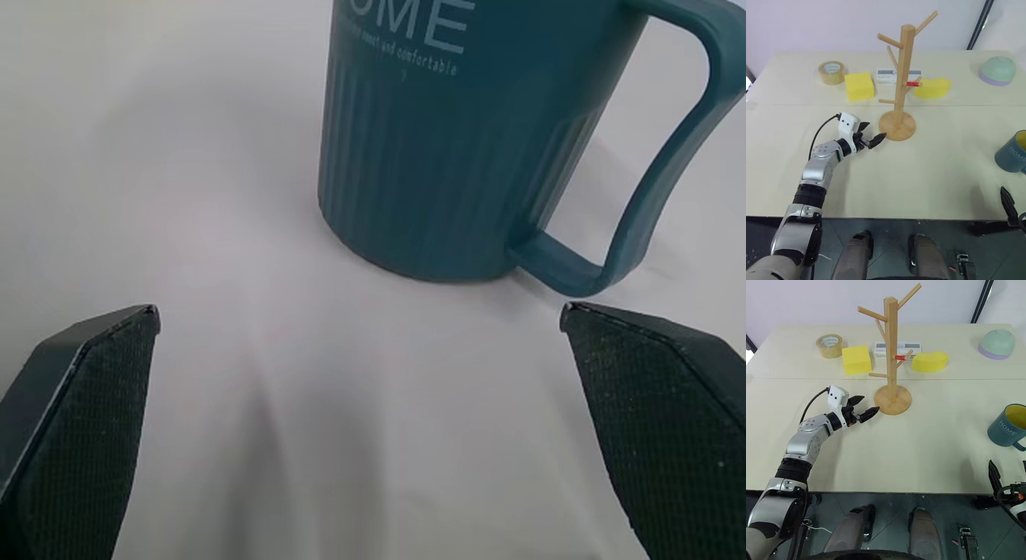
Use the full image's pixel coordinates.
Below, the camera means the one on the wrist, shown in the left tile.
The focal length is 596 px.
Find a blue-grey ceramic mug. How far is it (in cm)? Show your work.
Pixel: (469, 101)
Edges: (325, 93), (717, 124)
Apparent size = sqrt((717 - 325)^2 + (124 - 93)^2) = 393 px
True size: about 9.3 cm
Distance = focal length * true size / apparent size = 596 * 9.3 / 393 = 14.1 cm
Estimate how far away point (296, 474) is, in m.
0.12
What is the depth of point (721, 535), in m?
0.06
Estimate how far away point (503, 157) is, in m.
0.14
